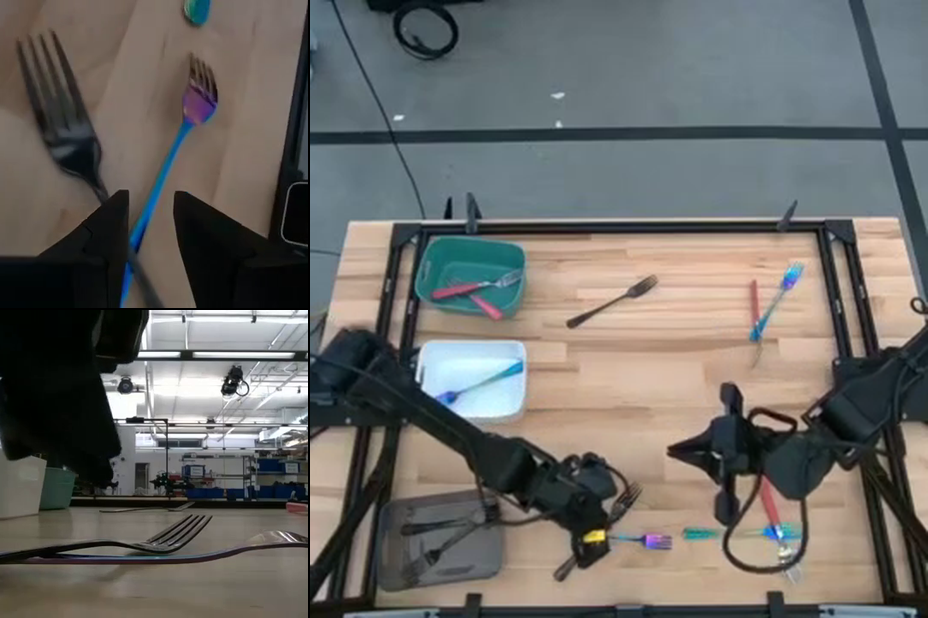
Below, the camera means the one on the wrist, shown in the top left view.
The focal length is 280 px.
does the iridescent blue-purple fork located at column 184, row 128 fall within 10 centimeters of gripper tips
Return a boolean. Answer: true
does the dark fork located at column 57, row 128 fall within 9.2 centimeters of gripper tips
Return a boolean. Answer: true
